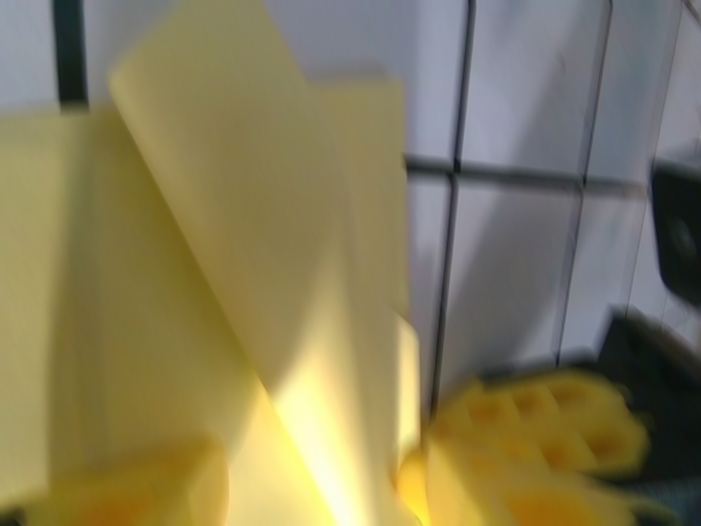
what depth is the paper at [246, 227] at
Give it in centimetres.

8.1cm

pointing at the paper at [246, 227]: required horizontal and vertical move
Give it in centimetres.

1.3cm to the left, 4.6cm up

